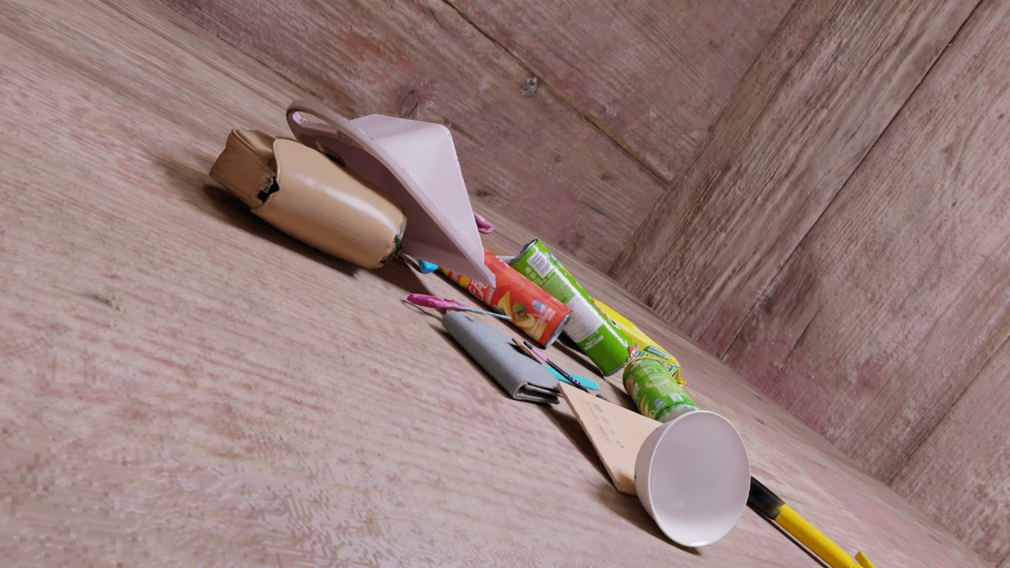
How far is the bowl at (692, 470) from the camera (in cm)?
66.4
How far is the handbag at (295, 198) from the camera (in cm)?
77.6
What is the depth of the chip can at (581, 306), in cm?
111.7
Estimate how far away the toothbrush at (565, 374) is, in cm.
84.9
